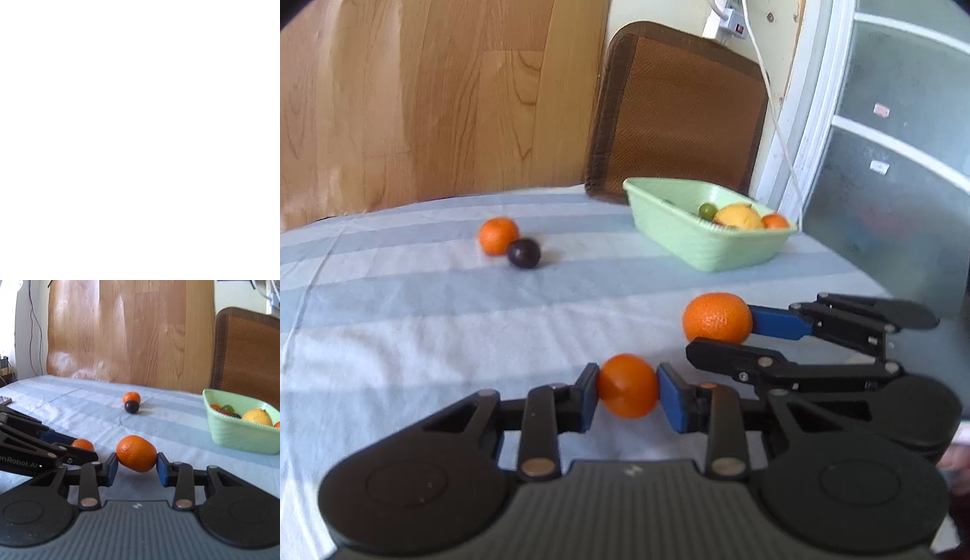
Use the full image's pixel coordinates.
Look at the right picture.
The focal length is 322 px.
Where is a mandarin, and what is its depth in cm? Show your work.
Pixel: (627, 384)
Edges: (628, 354), (628, 419)
Apparent size = 419 - 354 = 65 px
Actual size ≈ 2.9 cm
Distance from the camera = focal length * actual size / apparent size = 322 * 2.9 / 65 = 14.4 cm
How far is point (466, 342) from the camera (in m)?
0.181
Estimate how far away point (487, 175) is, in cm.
42.8
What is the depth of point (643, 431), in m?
0.159
